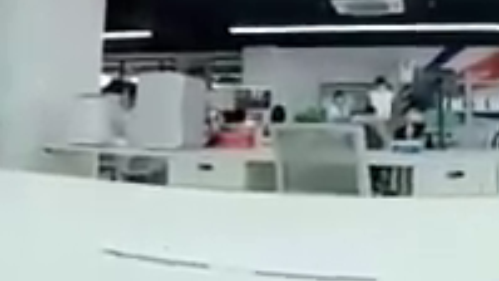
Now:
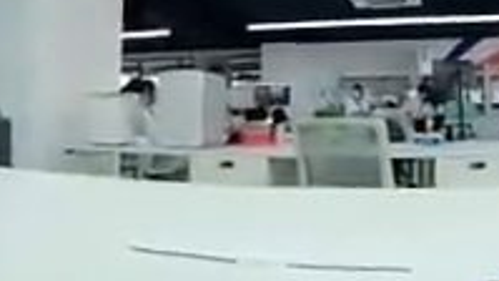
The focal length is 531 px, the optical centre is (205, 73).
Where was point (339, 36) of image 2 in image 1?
[322, 41]
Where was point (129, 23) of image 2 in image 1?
[111, 24]
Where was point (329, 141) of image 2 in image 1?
[308, 146]
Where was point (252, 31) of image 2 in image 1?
[234, 34]
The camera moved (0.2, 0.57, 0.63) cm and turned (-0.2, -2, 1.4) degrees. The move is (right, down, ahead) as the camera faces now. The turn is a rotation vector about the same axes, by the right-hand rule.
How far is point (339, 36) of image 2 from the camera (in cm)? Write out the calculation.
Same point in image 1: (322, 41)
Lens distortion: small
Without the rotation = (322, 41) rotated by (0.2, 2, -1.4) degrees = (341, 36)
Disparity in x = 341 - 339 = 2 px, too small to triangulate
Depth ≈ 541.7 cm
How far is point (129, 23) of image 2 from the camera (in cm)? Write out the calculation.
Same point in image 1: (111, 24)
Lens distortion: small
Without the rotation = (111, 24) rotated by (0.2, 2, -1.4) degrees = (129, 24)
Disparity in y = 24 - 23 = 1 px, too small to triangulate
Depth ≈ 556.3 cm
